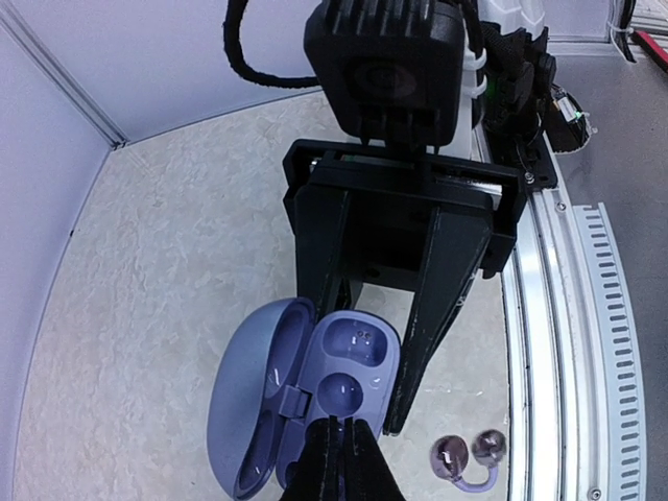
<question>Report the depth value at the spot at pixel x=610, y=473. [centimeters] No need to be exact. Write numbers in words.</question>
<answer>twenty-one centimetres</answer>
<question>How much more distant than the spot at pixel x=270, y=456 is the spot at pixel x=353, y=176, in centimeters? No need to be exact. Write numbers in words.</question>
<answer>four centimetres</answer>
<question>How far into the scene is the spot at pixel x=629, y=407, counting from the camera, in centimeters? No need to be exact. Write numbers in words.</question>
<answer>twenty-two centimetres</answer>
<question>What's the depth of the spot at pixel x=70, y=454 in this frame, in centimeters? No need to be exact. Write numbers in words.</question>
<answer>thirty-six centimetres</answer>
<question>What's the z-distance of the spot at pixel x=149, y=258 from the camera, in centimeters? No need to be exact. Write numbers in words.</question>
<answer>forty-eight centimetres</answer>
